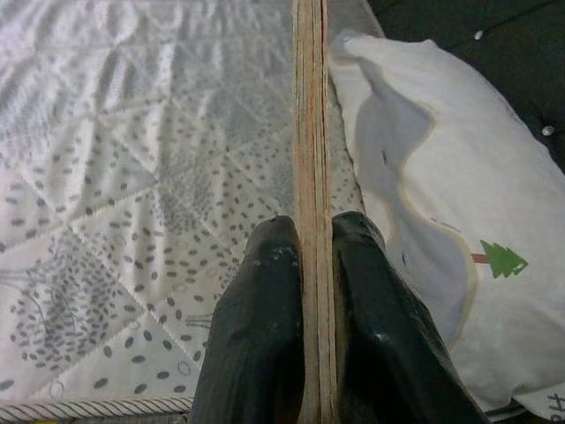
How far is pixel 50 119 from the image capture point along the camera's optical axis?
35.4 cm

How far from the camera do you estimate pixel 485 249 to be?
1.229ft

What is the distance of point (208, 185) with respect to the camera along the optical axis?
40.4 cm

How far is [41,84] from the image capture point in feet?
1.229

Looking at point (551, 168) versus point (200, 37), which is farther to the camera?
point (200, 37)

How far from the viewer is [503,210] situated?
40.0 cm

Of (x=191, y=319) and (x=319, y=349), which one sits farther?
(x=191, y=319)

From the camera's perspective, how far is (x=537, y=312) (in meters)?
0.358

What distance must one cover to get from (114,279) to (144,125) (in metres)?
0.190

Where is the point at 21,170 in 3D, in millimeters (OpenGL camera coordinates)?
(-226, 34, -311)

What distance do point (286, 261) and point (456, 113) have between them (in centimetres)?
49.6

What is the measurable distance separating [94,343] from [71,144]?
0.194 m

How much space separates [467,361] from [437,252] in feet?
0.368

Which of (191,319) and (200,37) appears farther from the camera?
(200,37)

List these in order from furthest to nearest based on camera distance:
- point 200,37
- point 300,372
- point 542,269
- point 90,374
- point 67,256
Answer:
point 200,37 → point 542,269 → point 67,256 → point 90,374 → point 300,372

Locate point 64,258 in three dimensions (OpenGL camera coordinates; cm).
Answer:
(-17.5, -3.8, -28.7)

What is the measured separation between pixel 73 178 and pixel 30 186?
0.111 ft

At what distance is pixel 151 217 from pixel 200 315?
106mm

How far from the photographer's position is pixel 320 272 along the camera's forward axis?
2.90 inches

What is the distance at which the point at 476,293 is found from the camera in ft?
1.152

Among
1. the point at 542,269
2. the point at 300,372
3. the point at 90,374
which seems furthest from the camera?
the point at 542,269

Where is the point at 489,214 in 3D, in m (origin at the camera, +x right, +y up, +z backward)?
(0.228, -0.004, -0.397)

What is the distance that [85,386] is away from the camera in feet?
0.814
